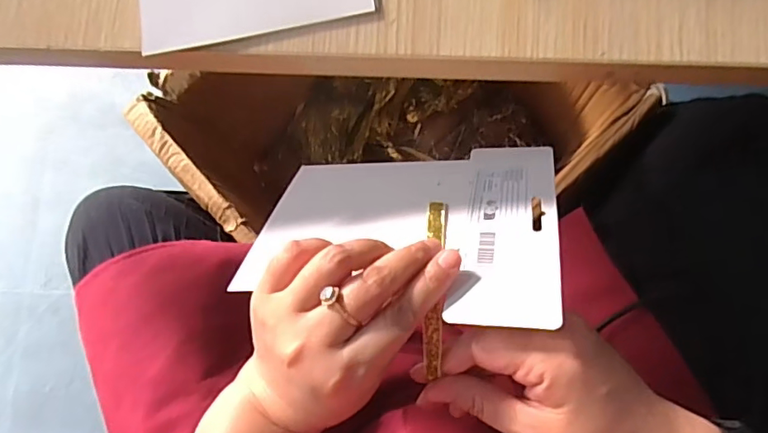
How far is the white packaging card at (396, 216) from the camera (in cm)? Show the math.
Endpoints: (227, 287), (561, 287)
Actual size ≈ 20.3 cm
Size in pixels = 561 - 227 = 334 px
Focal length ≈ 540 px
Depth = focal length * actual size / size in pixels = 540 * 20.3 / 334 = 32.8 cm
